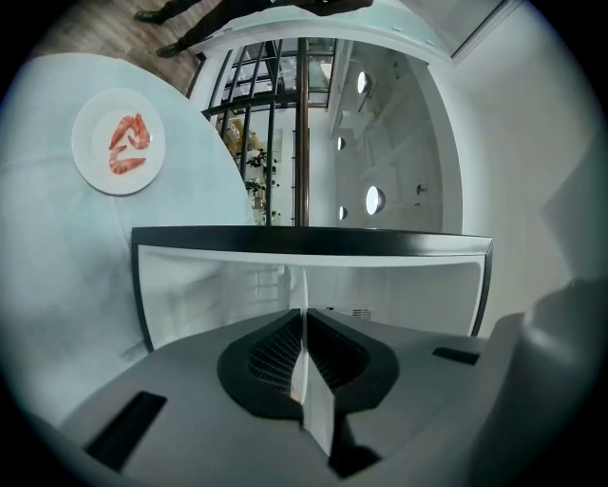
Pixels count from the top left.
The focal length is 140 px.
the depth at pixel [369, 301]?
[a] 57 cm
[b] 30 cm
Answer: [b]
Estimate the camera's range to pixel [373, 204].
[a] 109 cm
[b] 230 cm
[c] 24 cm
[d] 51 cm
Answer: [b]
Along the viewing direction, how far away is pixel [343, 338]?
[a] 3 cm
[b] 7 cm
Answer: [b]
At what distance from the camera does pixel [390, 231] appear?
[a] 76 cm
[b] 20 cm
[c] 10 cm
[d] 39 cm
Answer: [c]
